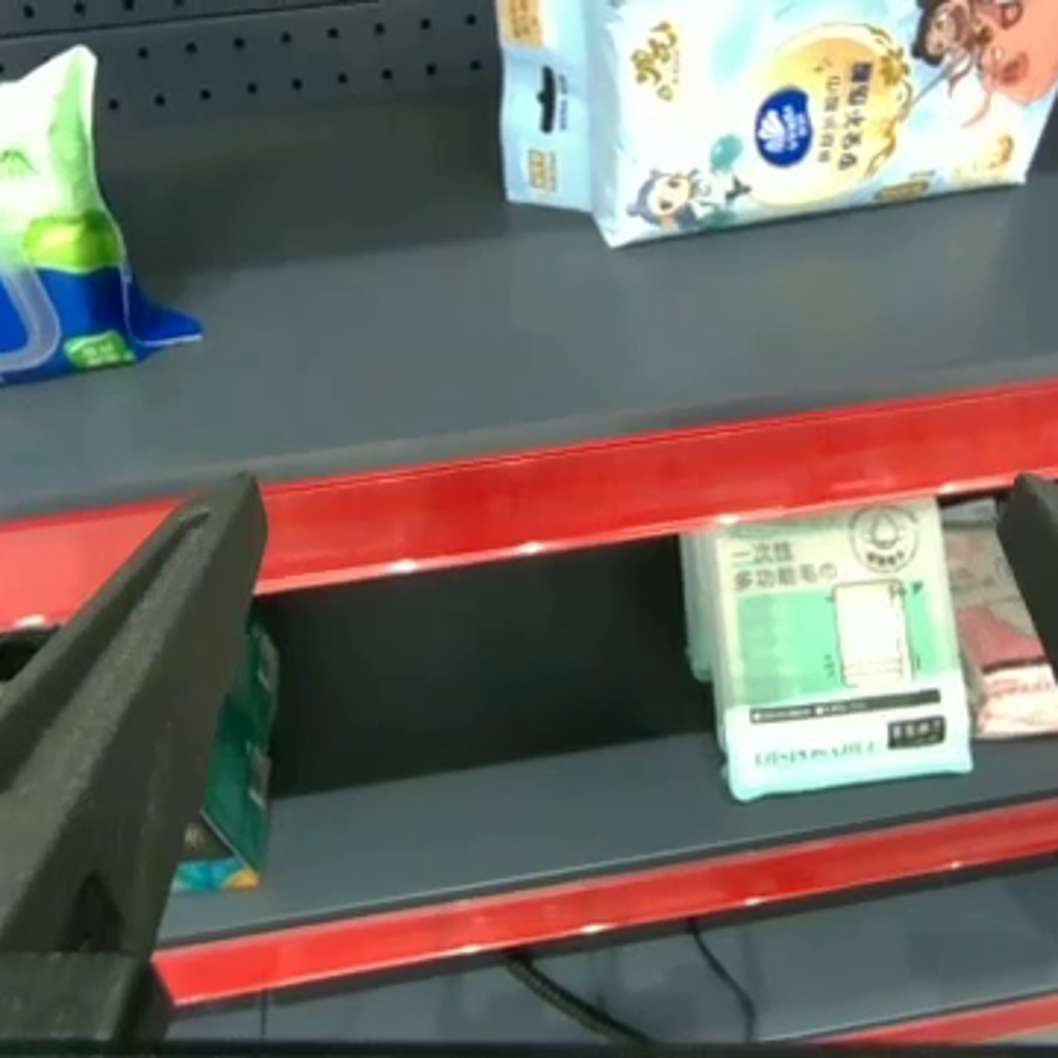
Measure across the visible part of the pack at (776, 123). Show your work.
Actual span ≈ 23.6 cm
Endpoints: (501, 123), (1044, 123)
Span in the image = 1044 - 501 = 543 px
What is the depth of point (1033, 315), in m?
0.367
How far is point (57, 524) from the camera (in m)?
0.331
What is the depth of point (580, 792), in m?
0.719
